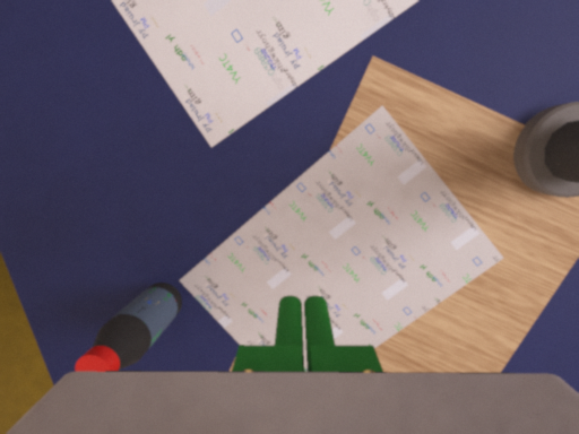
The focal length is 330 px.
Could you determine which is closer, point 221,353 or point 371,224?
point 371,224

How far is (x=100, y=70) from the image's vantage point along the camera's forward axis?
0.346m

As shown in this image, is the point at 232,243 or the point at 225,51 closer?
the point at 225,51

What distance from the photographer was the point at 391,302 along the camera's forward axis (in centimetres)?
37.4

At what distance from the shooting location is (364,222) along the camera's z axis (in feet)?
1.173

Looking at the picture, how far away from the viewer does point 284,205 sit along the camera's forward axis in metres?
0.360

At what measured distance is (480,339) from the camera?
14.78 inches

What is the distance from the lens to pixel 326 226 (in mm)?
361

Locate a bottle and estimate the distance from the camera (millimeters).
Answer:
(132, 330), 299 millimeters

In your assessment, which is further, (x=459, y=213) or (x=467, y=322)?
(x=467, y=322)

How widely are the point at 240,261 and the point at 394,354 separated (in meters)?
0.211

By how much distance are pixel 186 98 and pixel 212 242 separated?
15.8 cm

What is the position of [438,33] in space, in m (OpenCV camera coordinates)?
(0.144, -0.177, 0.317)

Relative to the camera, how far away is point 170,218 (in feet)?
1.225

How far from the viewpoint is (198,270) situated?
0.382 m

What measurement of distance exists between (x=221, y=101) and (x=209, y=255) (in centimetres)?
17.1

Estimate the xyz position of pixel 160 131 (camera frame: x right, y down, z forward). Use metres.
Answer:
(-0.140, -0.092, 0.355)

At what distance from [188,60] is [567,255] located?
448 millimetres
